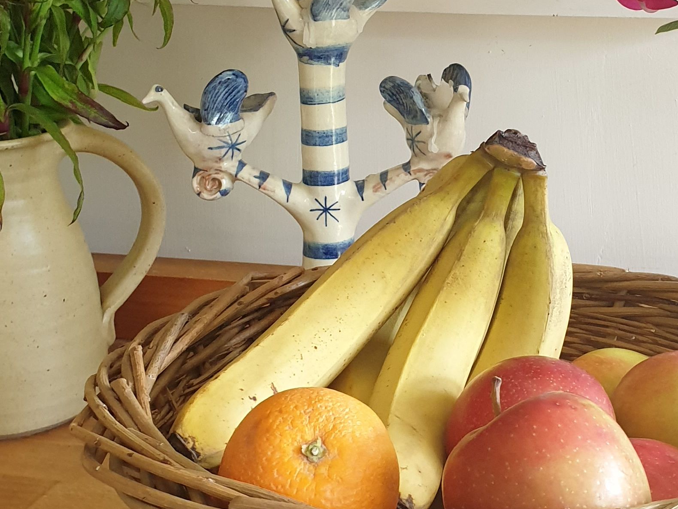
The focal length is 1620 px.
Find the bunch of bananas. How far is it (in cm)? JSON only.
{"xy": [413, 312], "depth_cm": 78.3}
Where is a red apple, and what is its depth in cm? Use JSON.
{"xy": [542, 465], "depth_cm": 60.9}
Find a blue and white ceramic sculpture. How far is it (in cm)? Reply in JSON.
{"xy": [323, 113], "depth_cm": 90.7}
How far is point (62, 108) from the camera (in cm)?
90.9
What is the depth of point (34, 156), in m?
0.917
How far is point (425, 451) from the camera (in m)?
0.711
